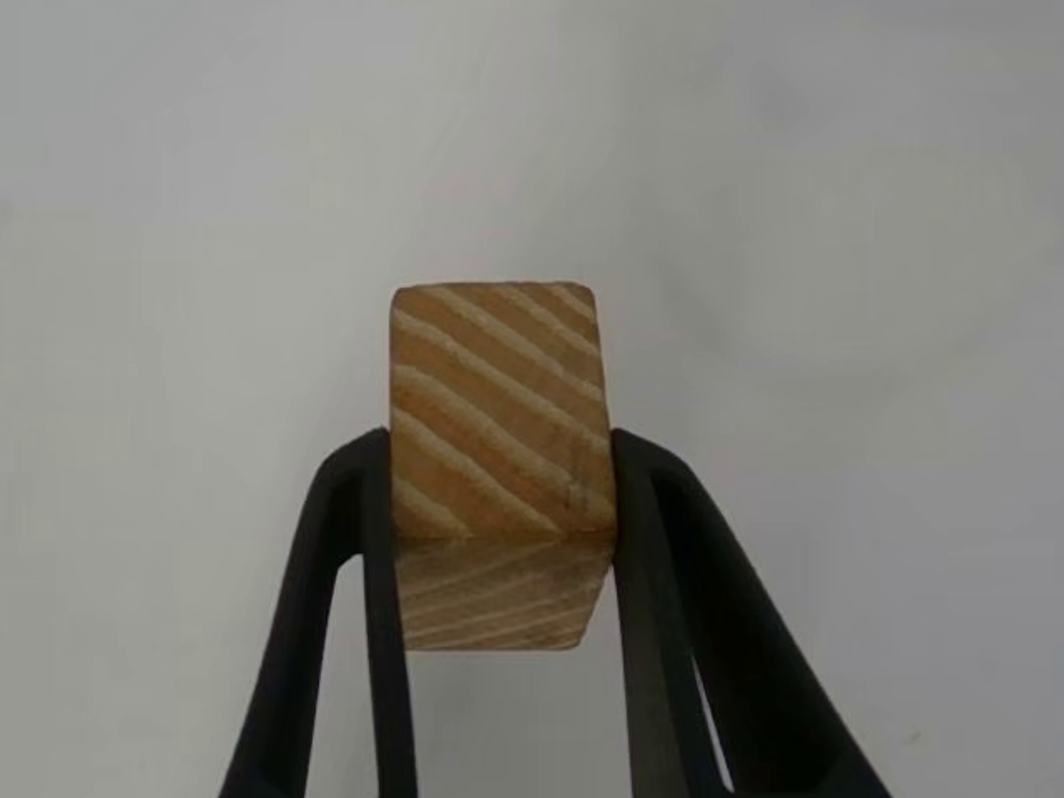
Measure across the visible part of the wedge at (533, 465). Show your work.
Real size ≈ 2.5 cm
Endpoints: (391, 471), (612, 462)
Size in the image = √((612 − 391)² + (471 − 462)²) = 221 px
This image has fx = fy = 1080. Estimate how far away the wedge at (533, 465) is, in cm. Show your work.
Depth = focal length × real size ÷ size in the image = 1080 × 2.5 ÷ 221 = 12.2 cm
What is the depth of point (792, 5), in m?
0.258
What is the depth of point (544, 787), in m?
0.295
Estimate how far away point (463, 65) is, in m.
0.262
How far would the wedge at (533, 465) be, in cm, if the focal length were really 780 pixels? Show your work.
Depth = focal length × real size ÷ size in the image = 780 × 2.5 ÷ 221 = 8.8 cm
